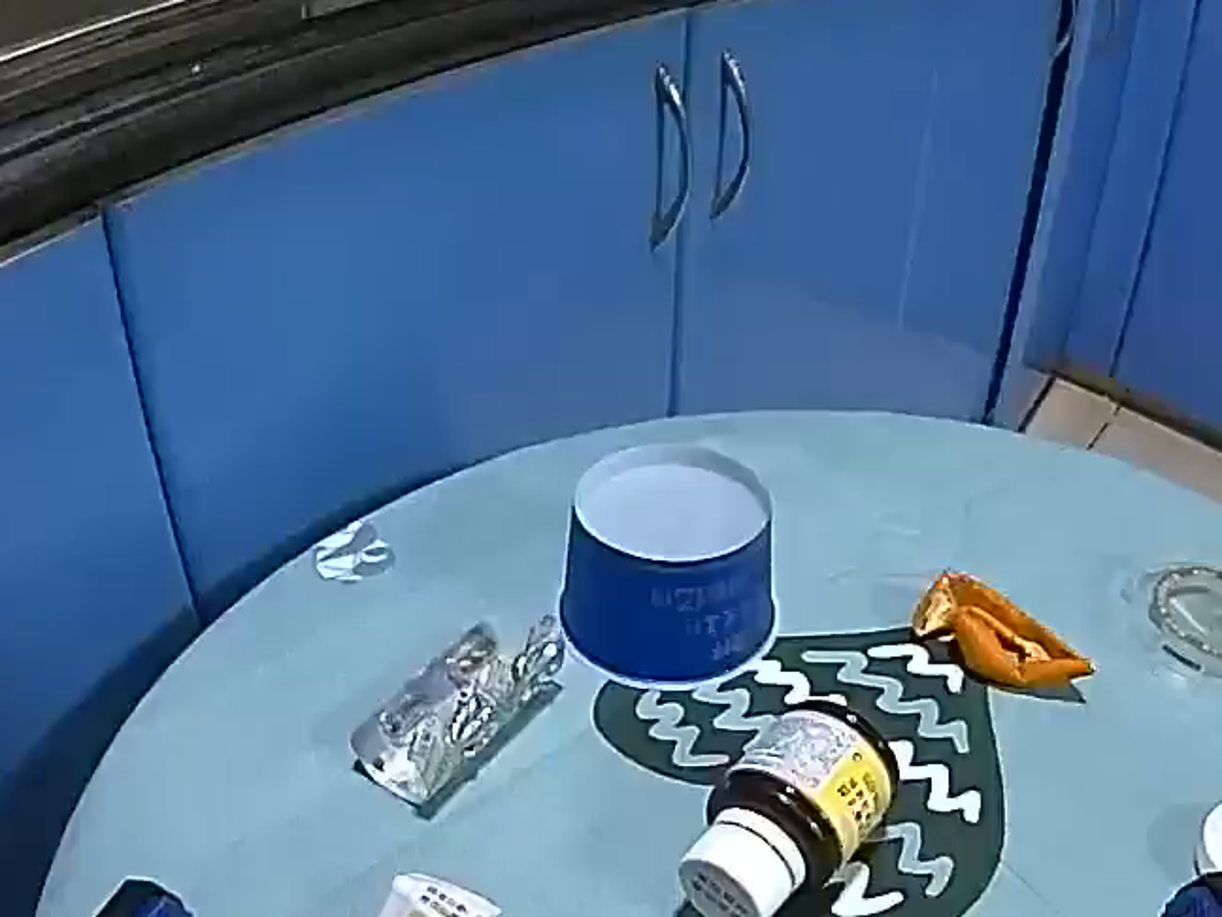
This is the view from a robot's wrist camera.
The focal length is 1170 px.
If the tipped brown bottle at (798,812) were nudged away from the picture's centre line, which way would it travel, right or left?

right

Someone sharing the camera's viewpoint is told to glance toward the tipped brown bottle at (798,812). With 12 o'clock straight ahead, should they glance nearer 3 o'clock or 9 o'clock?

3 o'clock

